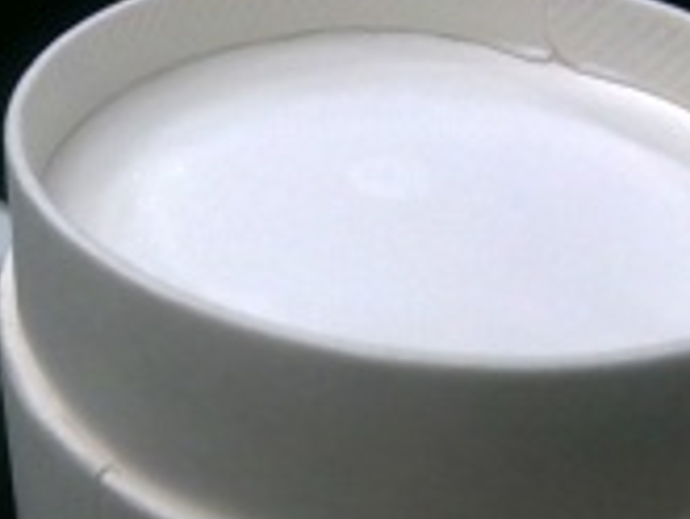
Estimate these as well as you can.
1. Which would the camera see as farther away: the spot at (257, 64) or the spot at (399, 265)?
The spot at (257, 64).
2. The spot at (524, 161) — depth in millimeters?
79 mm.
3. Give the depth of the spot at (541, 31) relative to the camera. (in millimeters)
92 mm.
